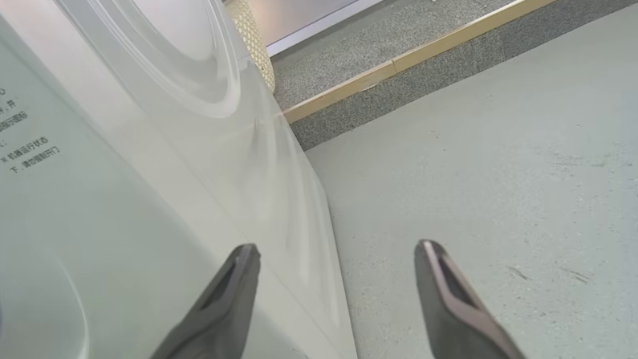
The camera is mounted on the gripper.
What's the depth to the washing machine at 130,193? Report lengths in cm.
22 cm
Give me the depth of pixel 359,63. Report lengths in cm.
91 cm
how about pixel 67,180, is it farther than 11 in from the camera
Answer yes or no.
no
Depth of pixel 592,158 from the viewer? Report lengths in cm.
61 cm
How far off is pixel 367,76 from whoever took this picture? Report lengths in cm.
88 cm
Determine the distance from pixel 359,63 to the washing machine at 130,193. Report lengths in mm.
760 mm
